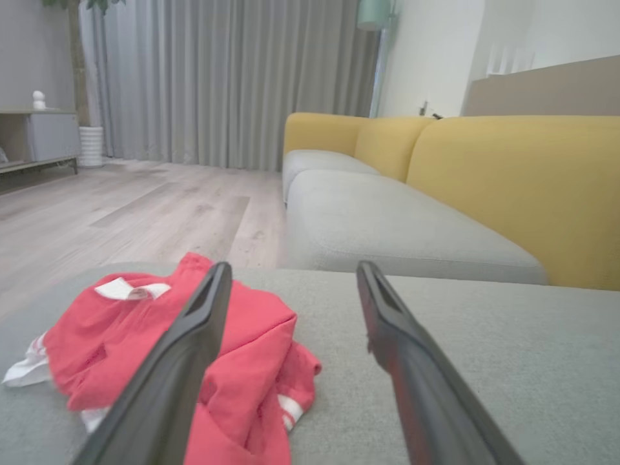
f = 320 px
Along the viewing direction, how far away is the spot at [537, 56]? I'd say 1.636 m.
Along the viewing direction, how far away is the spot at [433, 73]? I'd say 2.149 m.
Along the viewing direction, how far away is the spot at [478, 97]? I'd say 1.685 m.
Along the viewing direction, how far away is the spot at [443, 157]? I'd say 1.358 m.
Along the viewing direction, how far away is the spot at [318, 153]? I'd say 2.496 m.
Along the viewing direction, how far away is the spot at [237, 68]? I'd say 3.286 m.
